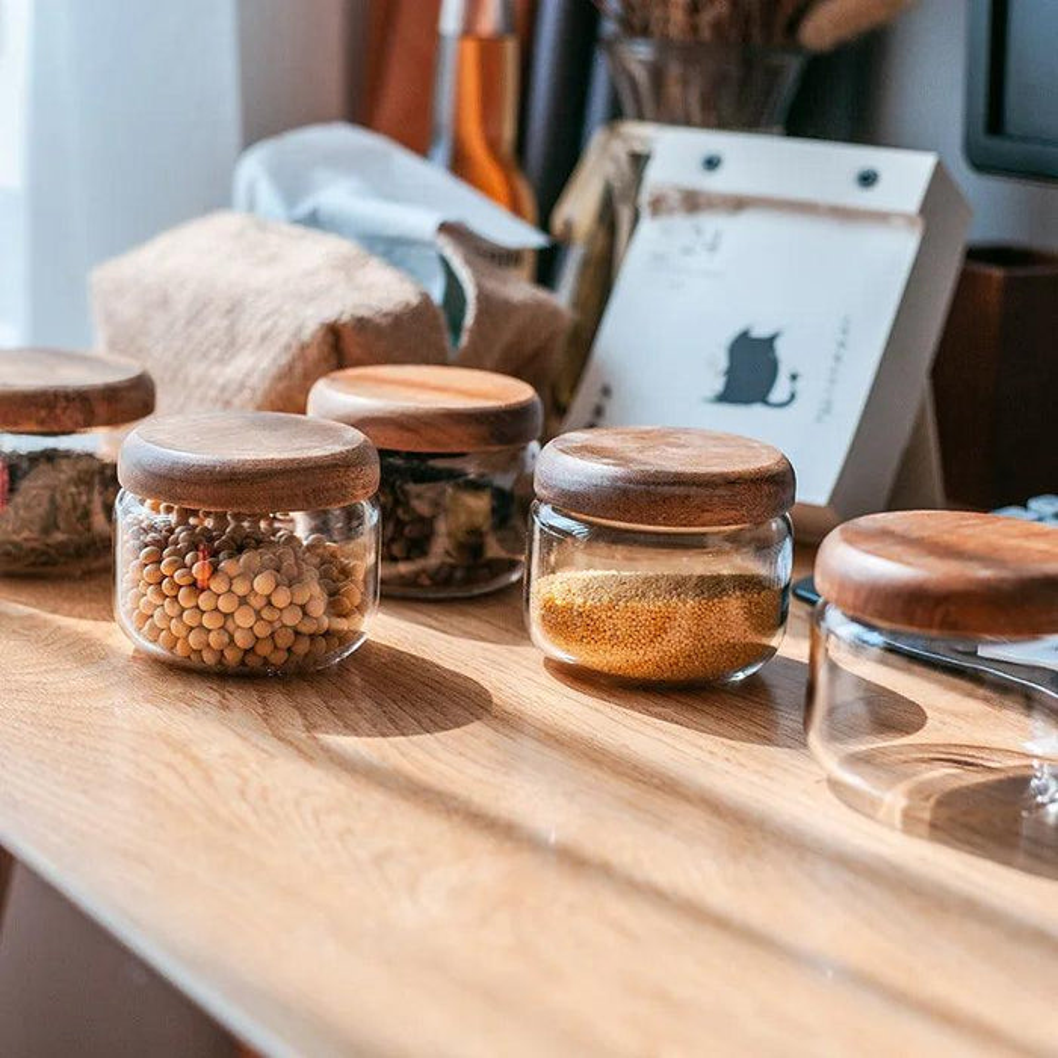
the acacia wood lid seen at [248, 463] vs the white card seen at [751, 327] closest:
acacia wood lid
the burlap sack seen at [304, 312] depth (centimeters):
99
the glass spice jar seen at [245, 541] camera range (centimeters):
81
